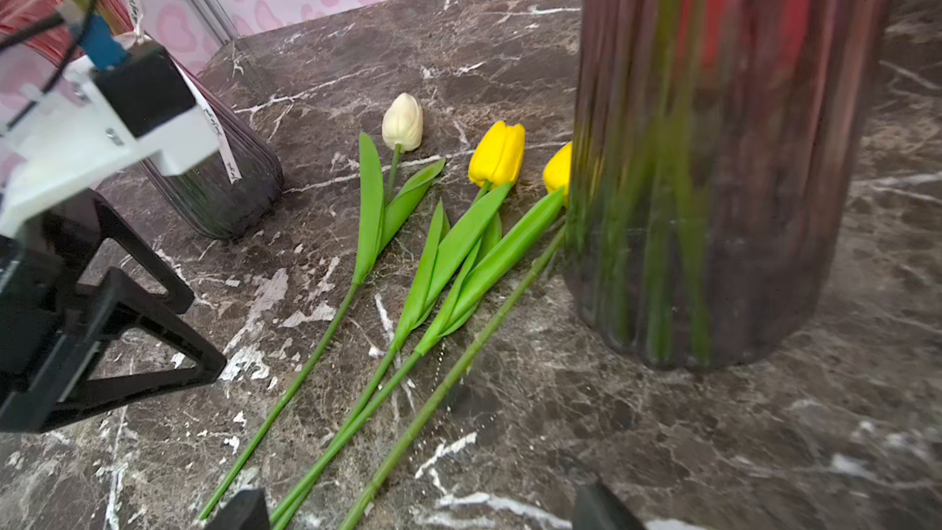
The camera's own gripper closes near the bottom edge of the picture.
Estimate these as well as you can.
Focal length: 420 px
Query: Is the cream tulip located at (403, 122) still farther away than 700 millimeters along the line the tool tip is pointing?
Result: No
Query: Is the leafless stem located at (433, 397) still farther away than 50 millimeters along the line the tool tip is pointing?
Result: Yes
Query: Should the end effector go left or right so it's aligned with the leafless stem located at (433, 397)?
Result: Pretty sure it's right.
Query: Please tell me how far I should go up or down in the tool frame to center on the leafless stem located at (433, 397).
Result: You'd move 71 millimeters down.
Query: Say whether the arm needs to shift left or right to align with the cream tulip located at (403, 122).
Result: My answer: left.
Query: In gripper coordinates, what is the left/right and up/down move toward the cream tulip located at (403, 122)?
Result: It's 11 millimeters left and 35 millimeters up in the gripper's frame.
